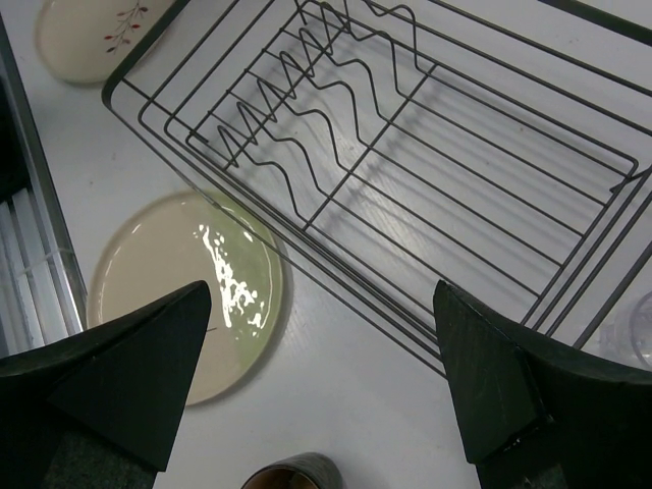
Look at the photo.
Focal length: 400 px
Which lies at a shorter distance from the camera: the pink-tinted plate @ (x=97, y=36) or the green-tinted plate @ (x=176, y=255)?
the green-tinted plate
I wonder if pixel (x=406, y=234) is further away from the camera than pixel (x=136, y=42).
no
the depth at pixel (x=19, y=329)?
around 0.431 m
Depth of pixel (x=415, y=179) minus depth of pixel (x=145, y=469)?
around 0.275 m
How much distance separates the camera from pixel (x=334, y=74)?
around 0.422 m
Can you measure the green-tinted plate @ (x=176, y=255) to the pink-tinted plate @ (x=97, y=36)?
around 0.338 m
